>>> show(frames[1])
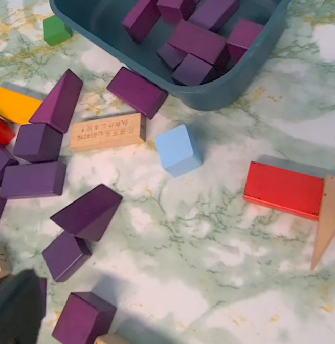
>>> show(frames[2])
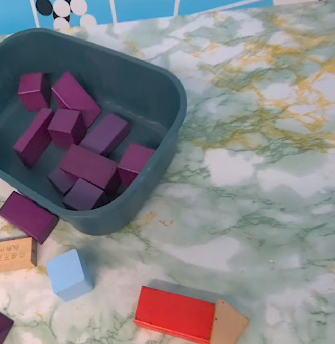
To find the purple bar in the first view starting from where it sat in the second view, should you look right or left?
Right.
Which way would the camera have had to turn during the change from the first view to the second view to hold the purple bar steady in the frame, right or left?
Left.
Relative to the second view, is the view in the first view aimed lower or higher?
Lower.
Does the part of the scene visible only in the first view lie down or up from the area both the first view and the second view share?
Down.
